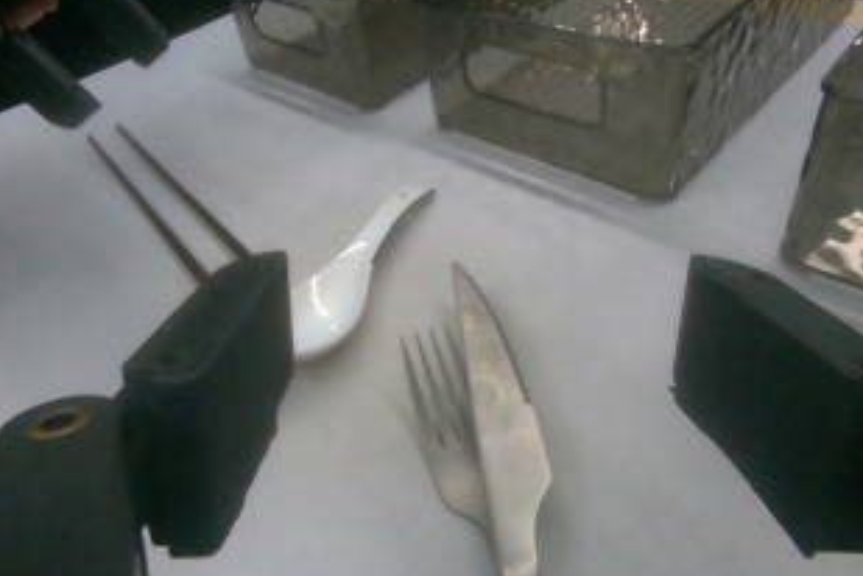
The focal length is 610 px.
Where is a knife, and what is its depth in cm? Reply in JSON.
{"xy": [518, 476], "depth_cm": 17.8}
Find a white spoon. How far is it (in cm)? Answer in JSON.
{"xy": [328, 297], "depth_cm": 26.2}
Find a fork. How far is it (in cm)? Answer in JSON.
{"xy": [439, 392], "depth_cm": 22.4}
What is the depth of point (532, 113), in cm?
30.5
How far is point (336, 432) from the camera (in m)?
0.217
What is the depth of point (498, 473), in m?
0.181
